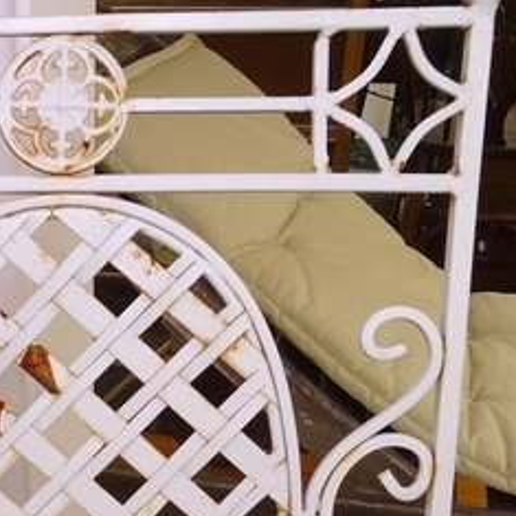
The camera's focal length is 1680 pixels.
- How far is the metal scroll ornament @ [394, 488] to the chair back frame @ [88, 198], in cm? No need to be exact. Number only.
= 21
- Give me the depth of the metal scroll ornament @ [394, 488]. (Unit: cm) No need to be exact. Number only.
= 85
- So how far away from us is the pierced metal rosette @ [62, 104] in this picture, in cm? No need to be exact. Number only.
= 83
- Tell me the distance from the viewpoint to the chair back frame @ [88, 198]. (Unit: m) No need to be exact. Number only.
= 0.85
